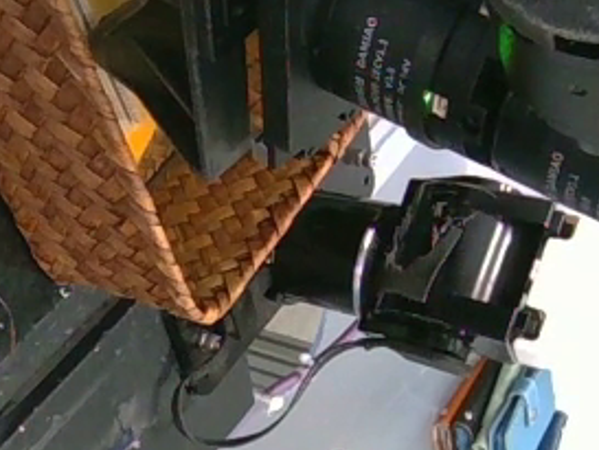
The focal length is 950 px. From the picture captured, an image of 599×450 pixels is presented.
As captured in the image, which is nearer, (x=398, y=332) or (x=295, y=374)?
(x=398, y=332)

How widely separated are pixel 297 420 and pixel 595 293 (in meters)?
0.23

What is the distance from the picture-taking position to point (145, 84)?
1.048 feet

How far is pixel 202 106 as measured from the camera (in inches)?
11.21

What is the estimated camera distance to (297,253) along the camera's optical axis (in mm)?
507

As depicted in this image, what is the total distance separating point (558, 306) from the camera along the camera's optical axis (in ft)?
1.47

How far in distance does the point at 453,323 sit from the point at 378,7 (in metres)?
0.22

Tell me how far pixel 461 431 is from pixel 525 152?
2.132 ft

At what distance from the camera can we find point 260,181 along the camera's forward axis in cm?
41.5

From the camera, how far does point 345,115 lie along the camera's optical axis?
0.998 feet

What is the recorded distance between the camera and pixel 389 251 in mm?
479

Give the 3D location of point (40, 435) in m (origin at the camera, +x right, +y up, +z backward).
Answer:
(-0.114, -0.093, -0.405)

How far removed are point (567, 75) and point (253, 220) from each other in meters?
0.23

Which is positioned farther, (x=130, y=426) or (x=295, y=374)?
(x=295, y=374)

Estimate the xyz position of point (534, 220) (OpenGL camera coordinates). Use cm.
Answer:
(10.2, 0.0, -46.1)

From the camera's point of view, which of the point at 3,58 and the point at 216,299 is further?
the point at 216,299

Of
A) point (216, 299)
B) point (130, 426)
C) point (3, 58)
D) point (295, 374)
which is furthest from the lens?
point (295, 374)

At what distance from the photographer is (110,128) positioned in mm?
287

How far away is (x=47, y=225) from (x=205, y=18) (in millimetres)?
124

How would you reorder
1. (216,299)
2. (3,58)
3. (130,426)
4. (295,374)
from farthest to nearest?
(295,374) → (130,426) → (216,299) → (3,58)

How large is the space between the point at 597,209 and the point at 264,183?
194 millimetres

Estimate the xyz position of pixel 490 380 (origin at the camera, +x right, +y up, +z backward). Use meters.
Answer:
(0.164, -0.139, -0.881)

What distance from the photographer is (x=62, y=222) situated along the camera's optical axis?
0.34m
